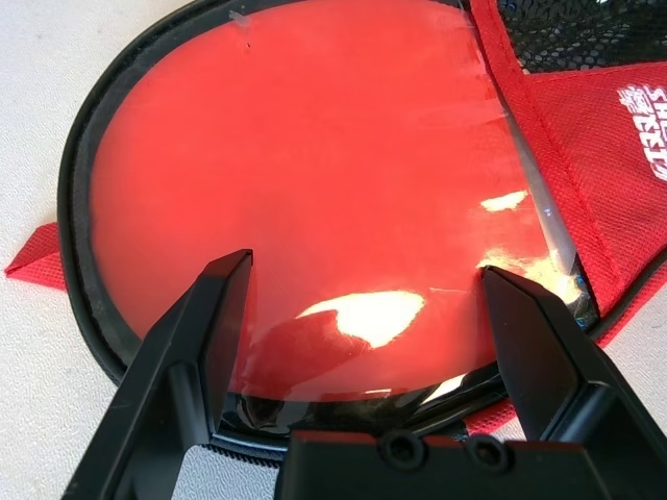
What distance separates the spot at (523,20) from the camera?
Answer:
17 centimetres.
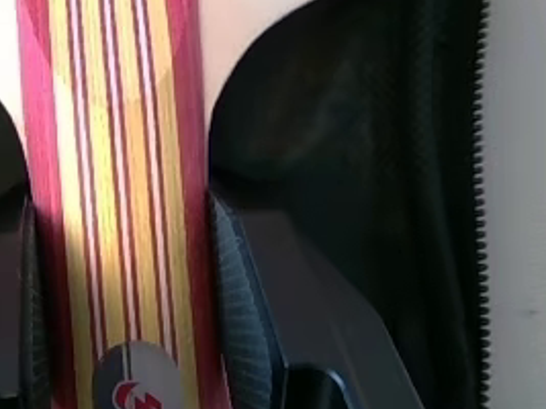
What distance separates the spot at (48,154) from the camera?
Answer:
11 centimetres.
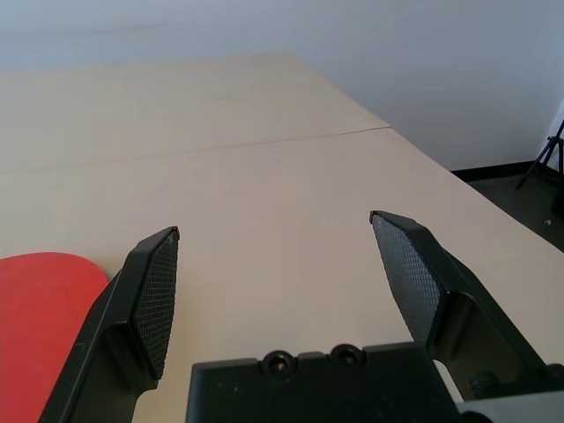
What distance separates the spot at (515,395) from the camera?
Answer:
6 centimetres.
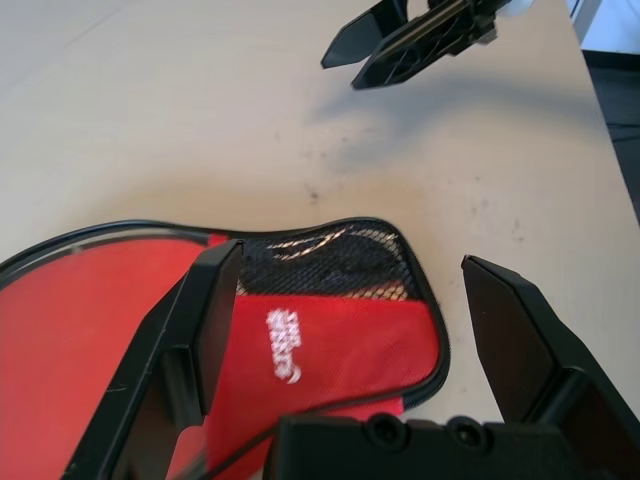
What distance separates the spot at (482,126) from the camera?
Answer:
37 centimetres.
